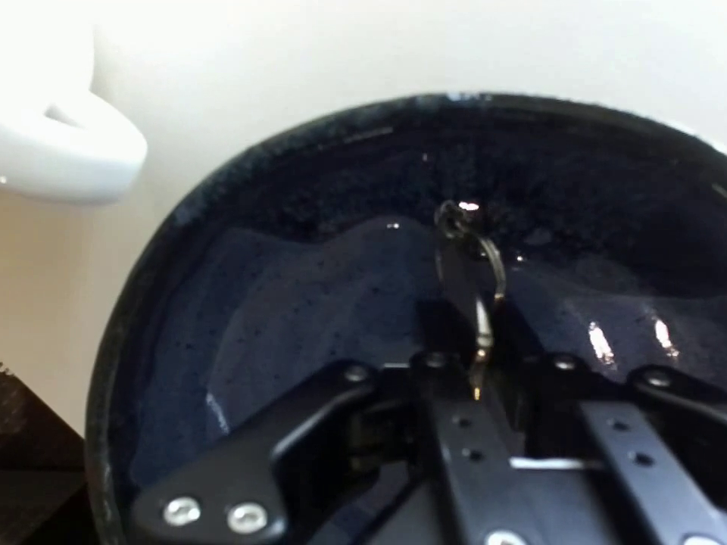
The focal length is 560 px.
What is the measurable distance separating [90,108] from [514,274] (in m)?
0.12

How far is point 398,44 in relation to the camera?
176mm

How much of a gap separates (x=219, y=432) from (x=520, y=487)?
0.387 ft

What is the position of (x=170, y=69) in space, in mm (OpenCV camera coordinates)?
(-63, -66, 182)

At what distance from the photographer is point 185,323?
15.5 centimetres

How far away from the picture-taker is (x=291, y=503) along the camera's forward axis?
88 mm

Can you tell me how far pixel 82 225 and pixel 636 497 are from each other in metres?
0.18

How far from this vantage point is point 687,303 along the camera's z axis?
153 millimetres

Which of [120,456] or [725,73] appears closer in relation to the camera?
[120,456]

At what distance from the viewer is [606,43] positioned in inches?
6.77

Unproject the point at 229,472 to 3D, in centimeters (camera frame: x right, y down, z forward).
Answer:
(-2.1, 3.2, 9.0)

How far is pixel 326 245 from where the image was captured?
16.8 cm

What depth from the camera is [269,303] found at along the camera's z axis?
0.17 m

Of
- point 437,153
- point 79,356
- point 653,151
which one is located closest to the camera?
point 653,151

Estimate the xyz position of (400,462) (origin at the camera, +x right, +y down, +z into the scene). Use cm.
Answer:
(0.8, 4.2, 12.4)

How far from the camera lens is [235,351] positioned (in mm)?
172

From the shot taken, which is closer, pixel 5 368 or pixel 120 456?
pixel 120 456

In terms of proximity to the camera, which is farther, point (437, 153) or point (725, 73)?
point (725, 73)

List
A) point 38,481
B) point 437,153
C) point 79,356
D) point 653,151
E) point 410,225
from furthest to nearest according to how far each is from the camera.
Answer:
point 38,481 → point 79,356 → point 410,225 → point 437,153 → point 653,151

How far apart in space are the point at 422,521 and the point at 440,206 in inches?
3.79

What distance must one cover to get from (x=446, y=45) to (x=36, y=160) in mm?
124

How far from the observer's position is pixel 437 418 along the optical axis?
0.10m

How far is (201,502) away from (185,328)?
0.08 m
